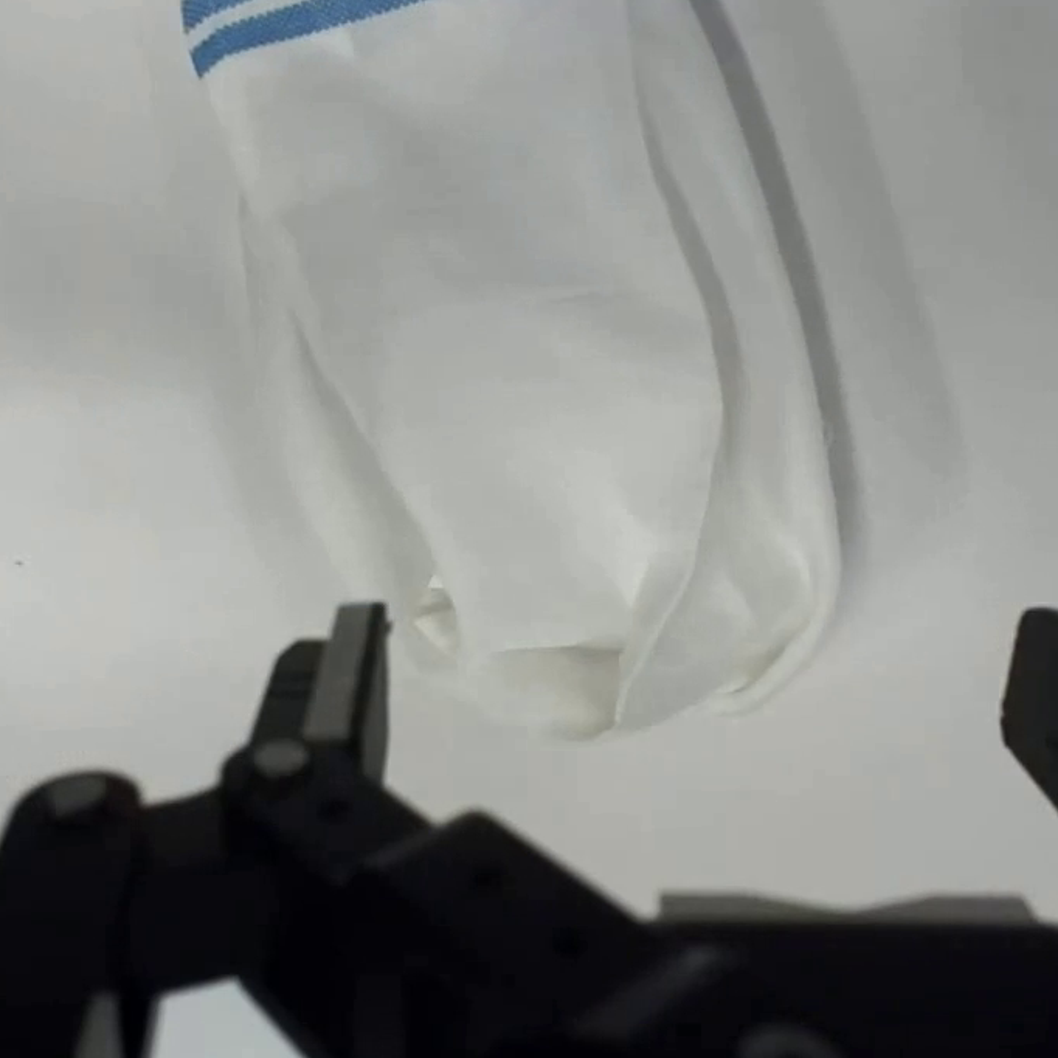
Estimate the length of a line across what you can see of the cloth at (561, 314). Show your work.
Actual size ≈ 17.7 cm
Opposite edges: (251, 375), (786, 271)
Size in the image = √((786 - 251)² + (375 - 271)²) = 545 px
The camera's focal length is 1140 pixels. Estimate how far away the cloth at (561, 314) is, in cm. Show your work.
Depth = focal length · actual size / size in the image = 1140 · 17.7 / 545 = 37.0 cm
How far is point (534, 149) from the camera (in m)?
0.335
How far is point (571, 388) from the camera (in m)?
0.339
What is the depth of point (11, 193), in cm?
41.3
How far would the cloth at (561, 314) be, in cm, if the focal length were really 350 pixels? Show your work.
Depth = focal length · actual size / size in the image = 350 · 17.7 / 545 = 11.4 cm
